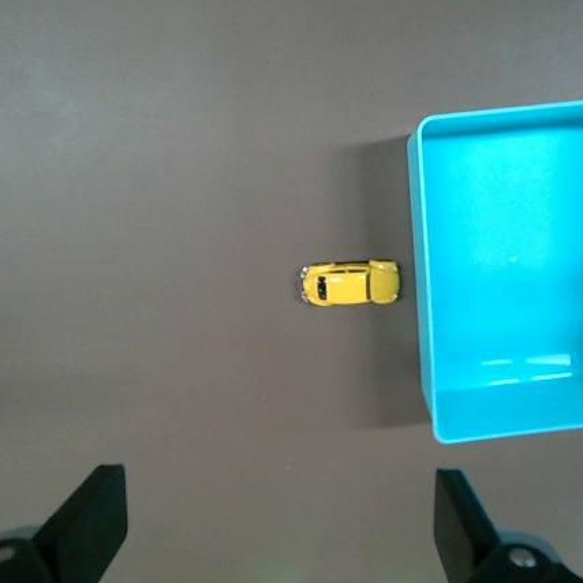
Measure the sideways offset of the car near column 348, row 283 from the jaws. My estimate is 0.045 m right.
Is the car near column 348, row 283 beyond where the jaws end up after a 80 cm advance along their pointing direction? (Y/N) N
